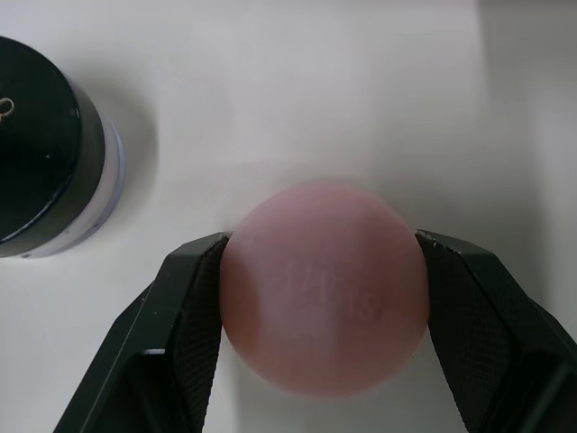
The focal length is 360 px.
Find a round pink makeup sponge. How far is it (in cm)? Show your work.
Pixel: (325, 293)
Endpoints: (324, 183), (324, 395)
Size in pixels = 395 - 183 = 212 px
Physical size: about 4.7 cm
Depth = focal length * physical size / size in pixels = 360 * 4.7 / 212 = 8.0 cm
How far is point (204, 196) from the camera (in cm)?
10.6
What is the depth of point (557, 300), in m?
0.101
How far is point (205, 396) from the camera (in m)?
0.070
